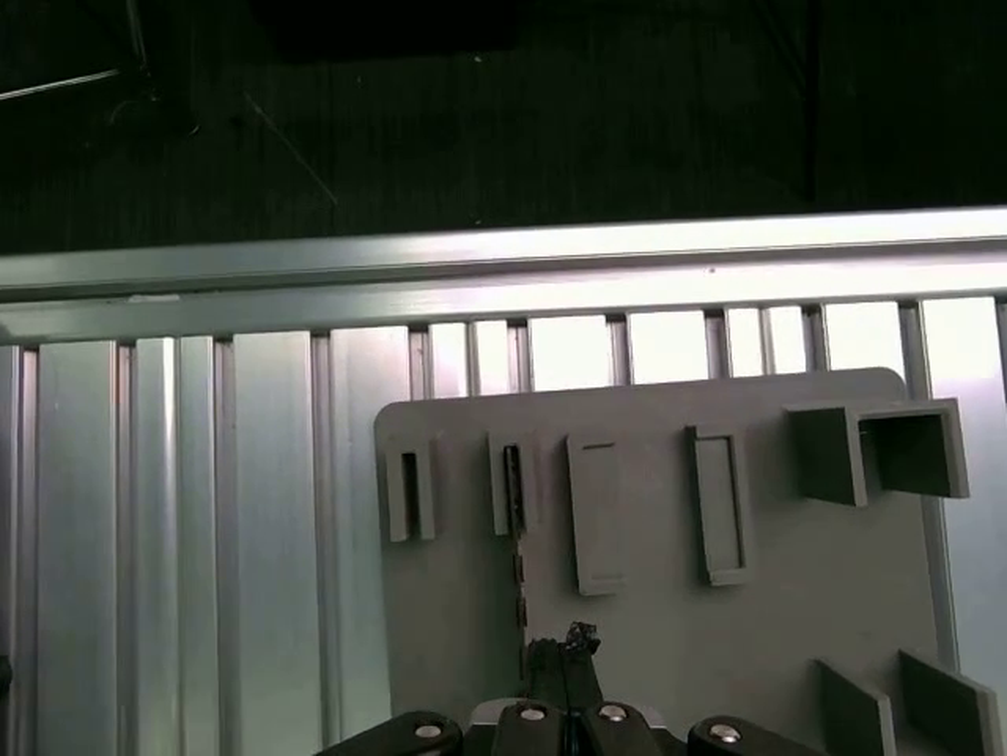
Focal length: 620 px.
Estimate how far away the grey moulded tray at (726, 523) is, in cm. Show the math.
True size ≈ 20.9 cm
Opposite edges: (386, 600), (928, 561)
Apparent size = √((928 − 386)² + (600 − 561)²) = 543 px
Depth = focal length × true size ÷ apparent size = 620 × 20.9 ÷ 543 = 23.9 cm
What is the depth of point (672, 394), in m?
0.241
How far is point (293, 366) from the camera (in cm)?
24.7
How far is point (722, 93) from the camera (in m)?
1.080
